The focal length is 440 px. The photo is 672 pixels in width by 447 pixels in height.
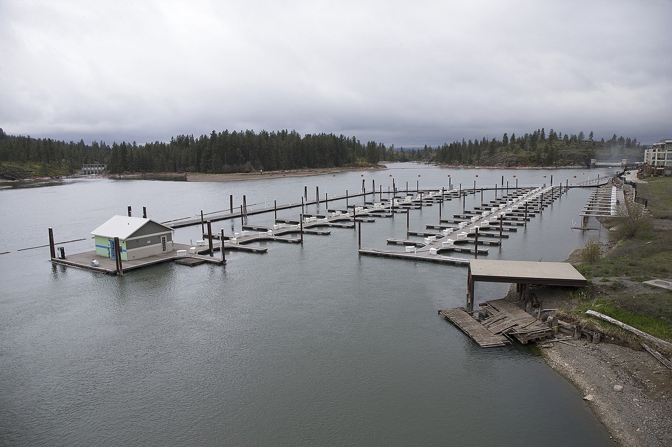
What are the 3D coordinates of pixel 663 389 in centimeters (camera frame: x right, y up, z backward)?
(1102, -561, -1486)

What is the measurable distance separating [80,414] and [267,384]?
679 cm

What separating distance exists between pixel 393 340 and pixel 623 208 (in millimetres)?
35039

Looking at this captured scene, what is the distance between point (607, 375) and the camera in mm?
16312

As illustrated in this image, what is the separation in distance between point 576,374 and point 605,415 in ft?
7.81

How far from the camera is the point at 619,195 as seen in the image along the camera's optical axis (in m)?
68.0

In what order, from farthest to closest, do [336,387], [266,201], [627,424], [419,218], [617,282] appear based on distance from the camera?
[266,201] → [419,218] → [617,282] → [336,387] → [627,424]

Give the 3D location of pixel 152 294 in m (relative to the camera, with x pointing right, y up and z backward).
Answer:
(-11.80, -4.54, -28.34)

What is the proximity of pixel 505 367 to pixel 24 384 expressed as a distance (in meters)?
19.7

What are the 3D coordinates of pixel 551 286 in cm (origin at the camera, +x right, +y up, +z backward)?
(1151, -337, -2353)

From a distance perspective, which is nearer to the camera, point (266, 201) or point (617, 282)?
point (617, 282)

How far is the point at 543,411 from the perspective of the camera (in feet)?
51.0

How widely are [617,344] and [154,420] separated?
18.2 m

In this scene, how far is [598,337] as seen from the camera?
18.5 metres

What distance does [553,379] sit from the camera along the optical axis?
17125 mm

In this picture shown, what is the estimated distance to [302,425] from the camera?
1535cm

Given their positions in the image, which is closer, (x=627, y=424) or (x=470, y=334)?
(x=627, y=424)

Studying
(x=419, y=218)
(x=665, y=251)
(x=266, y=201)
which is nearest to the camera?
(x=665, y=251)

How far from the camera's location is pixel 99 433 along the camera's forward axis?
49.5 ft

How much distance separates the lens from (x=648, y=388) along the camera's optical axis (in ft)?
49.6

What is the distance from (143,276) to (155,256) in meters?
3.74

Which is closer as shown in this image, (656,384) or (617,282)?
(656,384)

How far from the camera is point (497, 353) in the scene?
1916 centimetres
